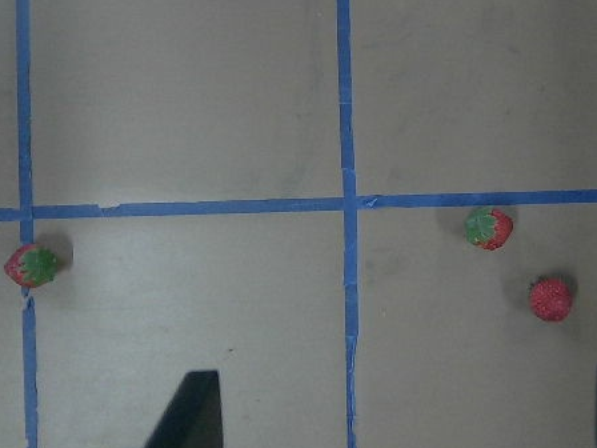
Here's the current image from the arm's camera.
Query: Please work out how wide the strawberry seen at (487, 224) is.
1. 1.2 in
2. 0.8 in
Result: 1
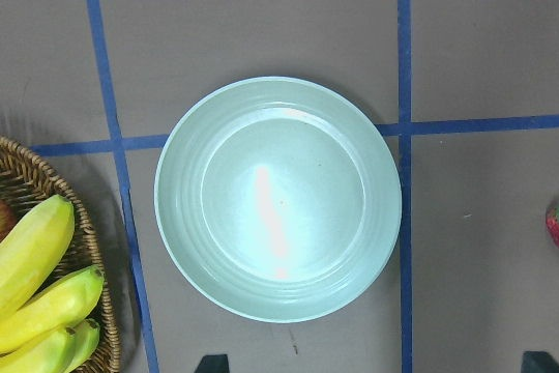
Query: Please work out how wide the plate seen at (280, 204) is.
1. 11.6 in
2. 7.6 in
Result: 2
